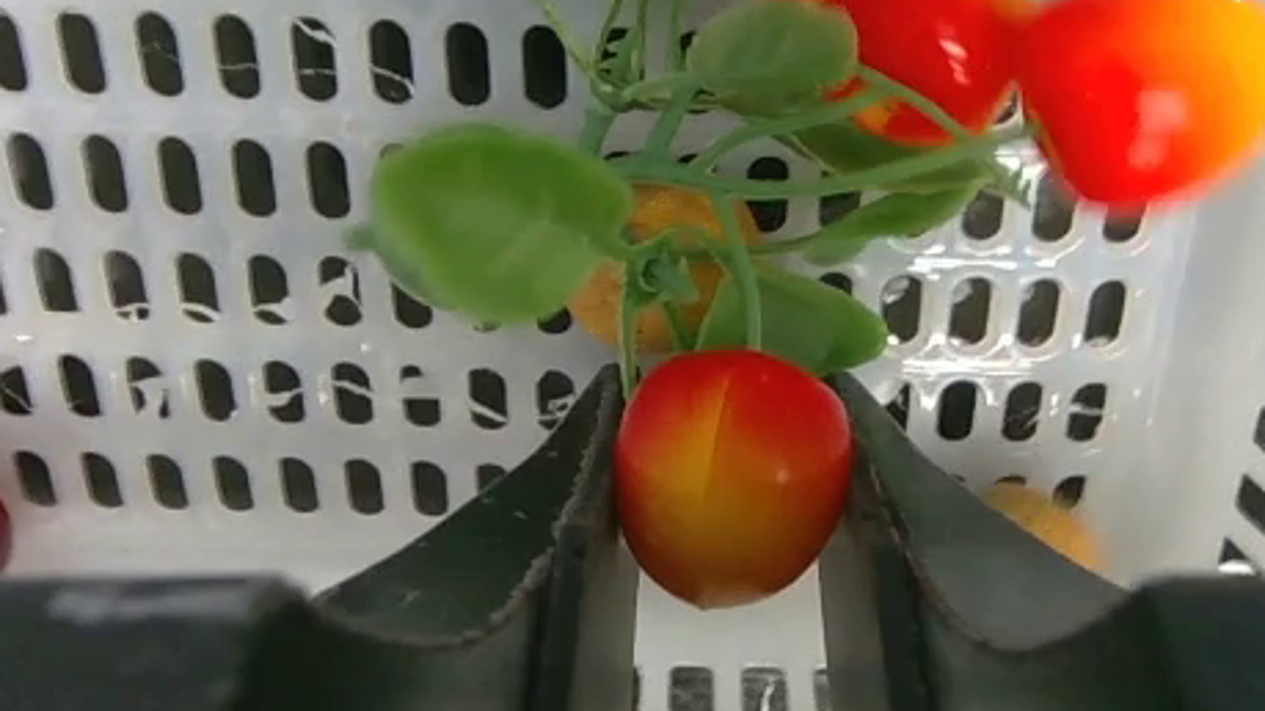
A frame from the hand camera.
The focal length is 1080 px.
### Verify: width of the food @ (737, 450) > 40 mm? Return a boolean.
False

